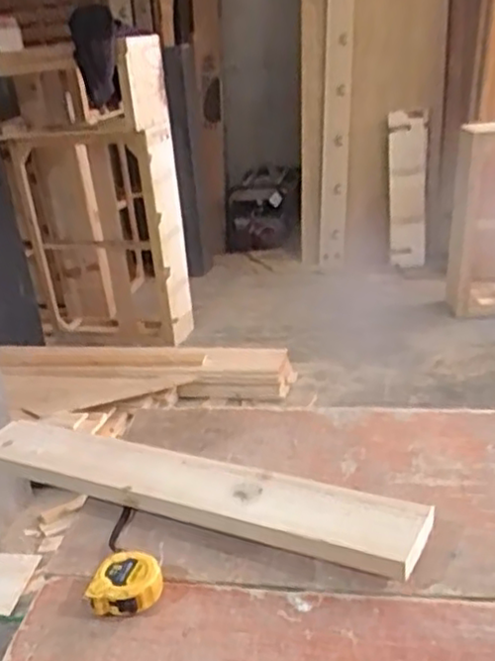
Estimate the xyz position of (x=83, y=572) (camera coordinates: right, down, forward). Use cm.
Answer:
(-17.6, 26.0, 68.6)

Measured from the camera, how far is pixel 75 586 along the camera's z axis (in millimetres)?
655

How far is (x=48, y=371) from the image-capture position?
9.398ft

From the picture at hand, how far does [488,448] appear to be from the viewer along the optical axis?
859mm

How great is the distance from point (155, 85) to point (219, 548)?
2294mm

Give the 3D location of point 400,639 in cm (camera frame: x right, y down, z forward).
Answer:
(13.8, 27.6, 57.2)

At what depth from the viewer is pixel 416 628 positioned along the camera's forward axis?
0.584m

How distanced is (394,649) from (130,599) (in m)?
0.246

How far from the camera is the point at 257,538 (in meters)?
0.687

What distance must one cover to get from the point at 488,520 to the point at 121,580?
1.312ft

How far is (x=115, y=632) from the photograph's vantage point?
0.587 meters

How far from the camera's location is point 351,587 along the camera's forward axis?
64.1 cm

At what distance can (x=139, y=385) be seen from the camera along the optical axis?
8.700 feet

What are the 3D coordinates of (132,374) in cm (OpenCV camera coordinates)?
(-46.7, 19.6, 275.7)

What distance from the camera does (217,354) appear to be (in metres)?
2.721

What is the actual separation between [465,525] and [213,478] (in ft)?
0.922

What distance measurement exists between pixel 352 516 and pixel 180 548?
0.190m
